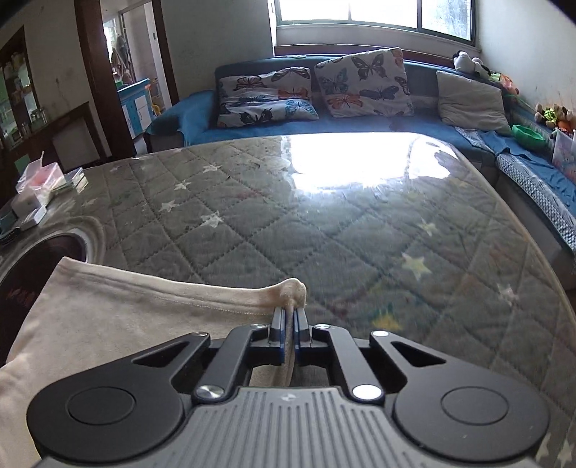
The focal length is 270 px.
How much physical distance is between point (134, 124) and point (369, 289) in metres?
3.306

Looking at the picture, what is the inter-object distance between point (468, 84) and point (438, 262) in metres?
1.967

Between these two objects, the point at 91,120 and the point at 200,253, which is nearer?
the point at 200,253

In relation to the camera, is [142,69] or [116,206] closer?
[116,206]

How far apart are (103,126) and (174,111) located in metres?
1.310

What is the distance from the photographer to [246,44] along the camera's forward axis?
1470 millimetres

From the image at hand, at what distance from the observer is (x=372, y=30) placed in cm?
170.7

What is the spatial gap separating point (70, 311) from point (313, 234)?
0.243 m

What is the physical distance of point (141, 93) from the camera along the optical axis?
98.89 inches

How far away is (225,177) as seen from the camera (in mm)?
324

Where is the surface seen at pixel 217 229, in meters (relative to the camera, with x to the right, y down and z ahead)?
(-0.068, -0.019, 0.250)

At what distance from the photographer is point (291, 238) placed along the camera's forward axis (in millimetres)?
232

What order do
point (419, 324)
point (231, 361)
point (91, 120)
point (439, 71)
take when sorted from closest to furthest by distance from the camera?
point (231, 361), point (419, 324), point (439, 71), point (91, 120)

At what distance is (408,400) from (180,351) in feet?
0.236

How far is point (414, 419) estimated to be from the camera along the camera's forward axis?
0.044 m

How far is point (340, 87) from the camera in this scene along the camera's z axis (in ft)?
4.751

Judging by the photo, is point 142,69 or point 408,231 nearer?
point 408,231

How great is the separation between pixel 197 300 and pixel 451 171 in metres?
0.340

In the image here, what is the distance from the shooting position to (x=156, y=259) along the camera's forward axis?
0.747 ft

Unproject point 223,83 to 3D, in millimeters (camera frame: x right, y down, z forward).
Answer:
(-428, -1103, 1491)

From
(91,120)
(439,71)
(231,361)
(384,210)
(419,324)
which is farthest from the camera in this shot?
(91,120)

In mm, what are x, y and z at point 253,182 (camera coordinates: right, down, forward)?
(-40, -79, 307)

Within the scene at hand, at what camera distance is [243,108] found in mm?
1409
